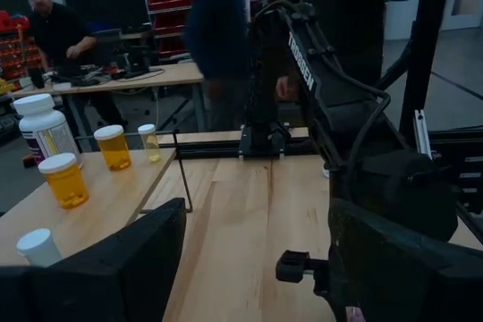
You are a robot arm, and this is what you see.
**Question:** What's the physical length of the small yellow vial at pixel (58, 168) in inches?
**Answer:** About 2.9 in.

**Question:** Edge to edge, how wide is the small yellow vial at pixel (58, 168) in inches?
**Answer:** About 1.6 in.

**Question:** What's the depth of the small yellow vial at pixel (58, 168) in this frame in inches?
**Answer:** About 14.7 in.

